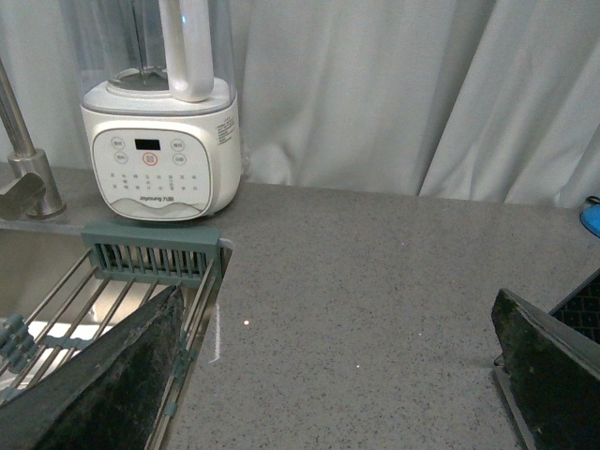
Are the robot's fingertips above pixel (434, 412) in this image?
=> Yes.
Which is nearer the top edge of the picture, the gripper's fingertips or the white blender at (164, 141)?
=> The white blender at (164, 141) is nearer the top of the picture than the gripper's fingertips.
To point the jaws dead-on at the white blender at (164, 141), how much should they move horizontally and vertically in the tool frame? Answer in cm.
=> Go 17.6 centimetres to the left and 6.7 centimetres down.
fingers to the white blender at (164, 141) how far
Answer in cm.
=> 41.9 centimetres away.
